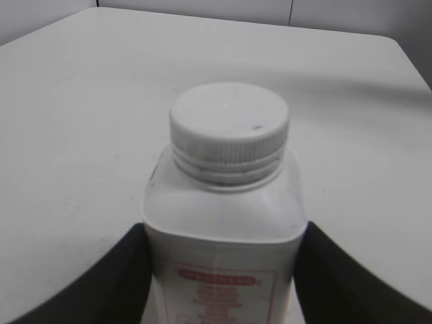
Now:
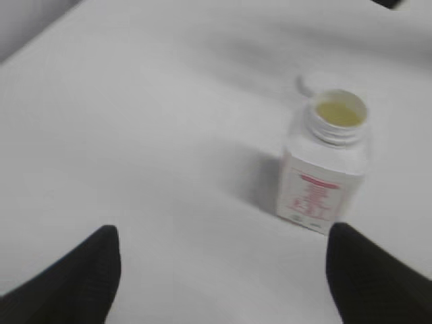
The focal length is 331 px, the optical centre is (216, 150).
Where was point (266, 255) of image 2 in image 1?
out of view
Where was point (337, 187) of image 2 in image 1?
[254, 281]
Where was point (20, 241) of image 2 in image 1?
out of view
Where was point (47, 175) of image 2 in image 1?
out of view
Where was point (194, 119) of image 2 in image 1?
[22, 216]
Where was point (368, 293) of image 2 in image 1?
on the gripper
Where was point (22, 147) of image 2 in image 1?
out of view
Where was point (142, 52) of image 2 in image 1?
out of view
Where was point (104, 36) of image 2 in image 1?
out of view
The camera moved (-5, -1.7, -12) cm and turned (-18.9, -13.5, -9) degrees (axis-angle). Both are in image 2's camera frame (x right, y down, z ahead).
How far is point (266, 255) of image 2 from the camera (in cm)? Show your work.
Match in image 1: out of view, so can't triangulate
Estimated depth: about 28.5 cm
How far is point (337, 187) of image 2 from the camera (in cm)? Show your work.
Match in image 1: (254, 281)
Lens distortion: small
Without the rotation = (254, 281) rotated by (18.9, 13.5, 9) degrees = (319, 179)
Disparity in x = 319 - 337 = -18 px
Pixels from centre = 319 - 216 = 103 px
Depth = (focal length * move right - pixels from centre * move ahead) / disparity = (331 * (-5) - 103 * (-12)) / (-18) = (-1655 - (-1236)) / (-18) = -419 / (-18) = 23.3 cm
